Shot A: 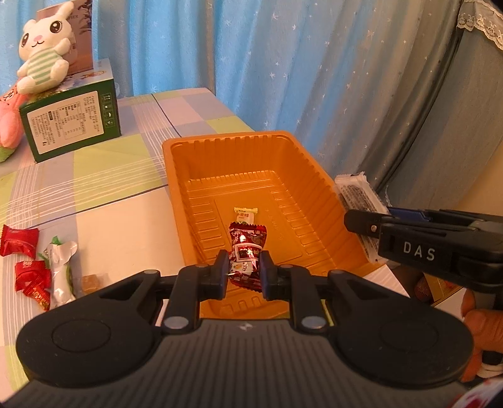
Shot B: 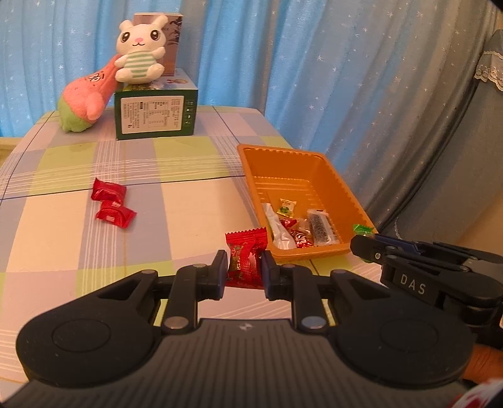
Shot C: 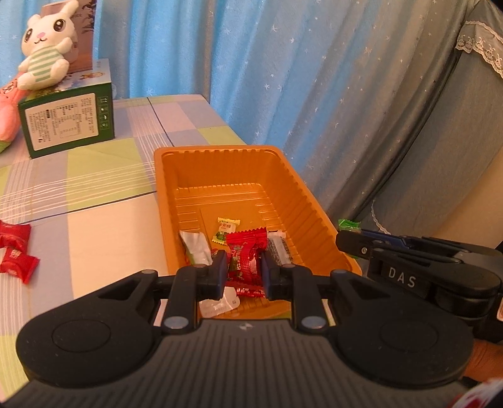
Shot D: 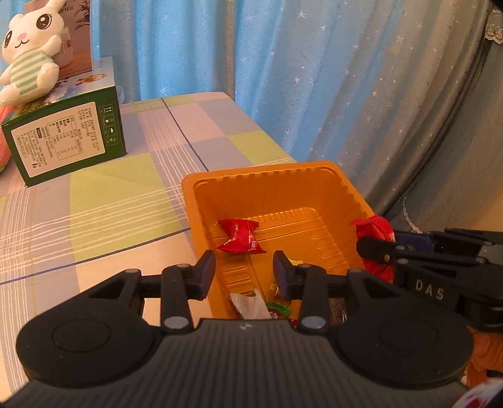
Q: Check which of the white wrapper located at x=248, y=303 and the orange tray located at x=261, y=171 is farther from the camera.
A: the orange tray
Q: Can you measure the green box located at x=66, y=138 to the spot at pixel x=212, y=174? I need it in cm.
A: 24.4 centimetres
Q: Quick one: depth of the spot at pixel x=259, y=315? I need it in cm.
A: 20.1 centimetres
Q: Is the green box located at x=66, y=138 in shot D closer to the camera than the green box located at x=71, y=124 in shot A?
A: yes
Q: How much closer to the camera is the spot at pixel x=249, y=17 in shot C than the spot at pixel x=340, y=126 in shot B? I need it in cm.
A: 41.6 centimetres
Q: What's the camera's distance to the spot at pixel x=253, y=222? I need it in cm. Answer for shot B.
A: 41.5 centimetres
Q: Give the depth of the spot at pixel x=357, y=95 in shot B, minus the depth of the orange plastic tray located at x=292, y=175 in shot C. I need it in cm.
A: 51.2 centimetres
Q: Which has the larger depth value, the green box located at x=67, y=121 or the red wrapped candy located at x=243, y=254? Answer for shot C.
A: the green box
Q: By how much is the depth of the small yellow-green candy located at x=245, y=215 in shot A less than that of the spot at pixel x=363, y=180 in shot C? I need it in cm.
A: 87.9 centimetres
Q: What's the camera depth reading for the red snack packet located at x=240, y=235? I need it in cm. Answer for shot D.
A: 24.9 centimetres
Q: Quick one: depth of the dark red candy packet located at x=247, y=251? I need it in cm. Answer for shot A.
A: 15.0 centimetres
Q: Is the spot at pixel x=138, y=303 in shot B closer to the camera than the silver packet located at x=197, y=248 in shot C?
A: yes
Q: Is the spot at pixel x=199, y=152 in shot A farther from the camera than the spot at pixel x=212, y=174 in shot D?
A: yes
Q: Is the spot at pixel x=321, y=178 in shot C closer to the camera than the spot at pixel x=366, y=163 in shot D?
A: no
